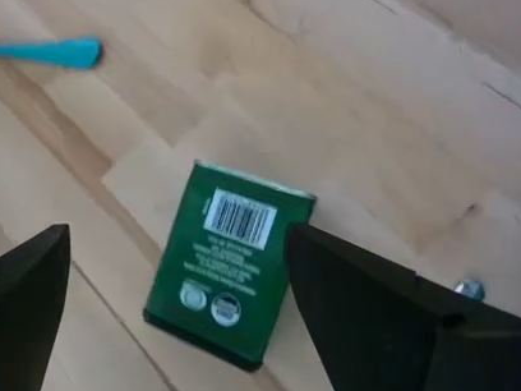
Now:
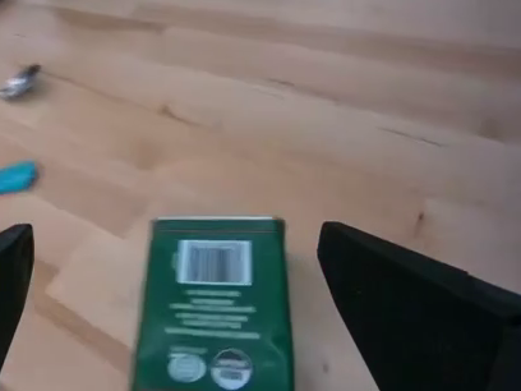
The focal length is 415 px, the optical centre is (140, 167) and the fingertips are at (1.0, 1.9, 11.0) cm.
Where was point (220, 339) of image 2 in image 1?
[224, 285]
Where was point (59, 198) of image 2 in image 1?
[121, 87]
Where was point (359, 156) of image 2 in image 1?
[443, 118]
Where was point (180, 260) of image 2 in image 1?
[211, 207]
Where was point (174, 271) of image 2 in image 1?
[203, 215]
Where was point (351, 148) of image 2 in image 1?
[439, 105]
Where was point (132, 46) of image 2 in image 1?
out of view
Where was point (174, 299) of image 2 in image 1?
[197, 240]
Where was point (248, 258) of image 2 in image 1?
[269, 225]
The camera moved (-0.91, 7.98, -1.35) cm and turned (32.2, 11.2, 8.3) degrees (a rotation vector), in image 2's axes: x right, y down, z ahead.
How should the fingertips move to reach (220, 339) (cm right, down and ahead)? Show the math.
Match in image 1: (224, 285)
Lens distortion: small
With the camera's turn undone = (224, 285) rotated by (-32.2, -11.2, -8.3) degrees = (201, 602)
Shift in y = 602 - 339 = 263 px
Pixels from centre = 602 - 167 = 435 px
Depth = (focal length * move down - pixels from centre * move ahead) / shift = (415 * 7.98 - 435 * (-1.35)) / 263 = (3311.7 - (-587.25)) / 263 = 3898.95 / 263 = 14.8 cm
Right of the camera = (x - centre x) * depth / focal length = (220 - 140) * 14.8 / 415 = 2.9 cm
Down from the camera = (y - centre y) * depth / focal length = (339 - 167) * 14.8 / 415 = 6.1 cm
Offset = (right, down, depth) - fingertips = (2.9, 6.1, 14.8) - (1.0, 1.9, 11.0) = (1.9, 4.2, 3.8) cm
If I closed now, would that point be between the fingertips? no
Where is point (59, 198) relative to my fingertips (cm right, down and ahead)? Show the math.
Match in image 1: (121, 87)
Lens distortion: small
With the camera's turn undone = (121, 87) rotated by (-32.2, -11.2, -8.3) degrees = (38, 341)
Shift in y = 341 - 198 = 143 px
Pixels from centre = 341 - 167 = 174 px
Depth = (focal length * move down - pixels from centre * move ahead) / shift = (415 * 7.98 - 174 * (-1.35)) / 143 = (3311.7 - (-234.9)) / 143 = 3546.6 / 143 = 24.8 cm
Right of the camera = (x - centre x) * depth / focal length = (59 - 140) * 24.8 / 415 = -4.8 cm
Down from the camera = (y - centre y) * depth / focal length = (198 - 167) * 24.8 / 415 = 1.9 cm
Offset = (right, down, depth) - fingertips = (-4.8, 1.9, 24.8) - (1.0, 1.9, 11.0) = (-5.8, 0.0, 13.8) cm
If I closed now, would that point be between the fingertips? no
